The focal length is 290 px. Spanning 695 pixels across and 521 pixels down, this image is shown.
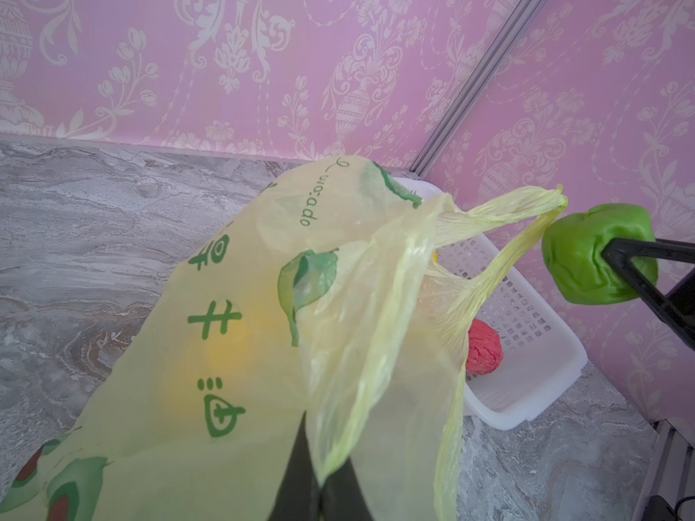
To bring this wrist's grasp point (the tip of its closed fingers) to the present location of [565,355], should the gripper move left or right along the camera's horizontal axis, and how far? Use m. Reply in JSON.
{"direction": "right", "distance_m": 0.291}

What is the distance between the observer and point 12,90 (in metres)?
0.336

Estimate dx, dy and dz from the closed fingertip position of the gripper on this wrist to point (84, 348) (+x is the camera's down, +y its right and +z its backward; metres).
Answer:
(0.026, -0.231, -0.152)

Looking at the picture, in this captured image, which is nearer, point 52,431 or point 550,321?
point 52,431

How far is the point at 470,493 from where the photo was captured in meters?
0.335

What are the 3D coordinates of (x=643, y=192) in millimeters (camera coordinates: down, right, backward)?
(-118, 544, -595)

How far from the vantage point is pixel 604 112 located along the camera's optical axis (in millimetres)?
619

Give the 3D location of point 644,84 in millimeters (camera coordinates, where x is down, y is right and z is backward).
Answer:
(-298, 534, -577)

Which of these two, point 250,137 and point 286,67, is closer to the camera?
point 286,67

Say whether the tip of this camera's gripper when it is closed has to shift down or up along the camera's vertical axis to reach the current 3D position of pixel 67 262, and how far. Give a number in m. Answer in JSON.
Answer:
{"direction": "up", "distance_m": 0.047}

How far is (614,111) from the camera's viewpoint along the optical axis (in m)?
0.609

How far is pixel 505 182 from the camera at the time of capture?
0.763m

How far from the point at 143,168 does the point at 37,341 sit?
0.885ft

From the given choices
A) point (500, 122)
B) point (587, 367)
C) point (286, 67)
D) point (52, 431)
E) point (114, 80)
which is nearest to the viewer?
point (52, 431)

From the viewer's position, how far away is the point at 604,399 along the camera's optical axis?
563mm

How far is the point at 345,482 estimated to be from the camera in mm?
65

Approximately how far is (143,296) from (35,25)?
33.6 centimetres

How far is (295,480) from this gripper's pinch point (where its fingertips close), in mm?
30

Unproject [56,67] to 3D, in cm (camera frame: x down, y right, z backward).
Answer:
(-23.7, -38.3, -34.5)

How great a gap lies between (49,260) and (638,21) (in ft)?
3.182

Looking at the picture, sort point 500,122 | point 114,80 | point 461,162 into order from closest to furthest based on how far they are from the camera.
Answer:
point 114,80 → point 500,122 → point 461,162

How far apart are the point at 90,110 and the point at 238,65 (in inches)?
9.05

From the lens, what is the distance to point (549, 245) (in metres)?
0.268

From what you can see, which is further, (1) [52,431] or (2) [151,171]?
(2) [151,171]

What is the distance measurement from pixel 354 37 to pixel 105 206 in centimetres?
48.7

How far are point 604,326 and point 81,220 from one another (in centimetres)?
92.3

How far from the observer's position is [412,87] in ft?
2.262
